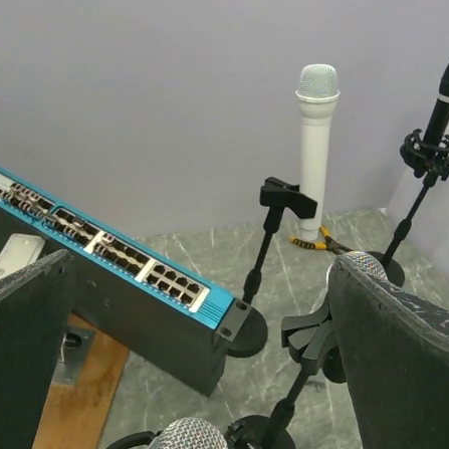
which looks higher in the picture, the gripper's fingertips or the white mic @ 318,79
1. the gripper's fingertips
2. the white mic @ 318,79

2

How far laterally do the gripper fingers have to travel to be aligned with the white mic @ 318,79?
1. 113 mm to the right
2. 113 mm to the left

1

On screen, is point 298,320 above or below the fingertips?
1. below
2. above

1

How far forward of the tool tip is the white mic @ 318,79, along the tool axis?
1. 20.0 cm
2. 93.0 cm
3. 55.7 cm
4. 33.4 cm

4

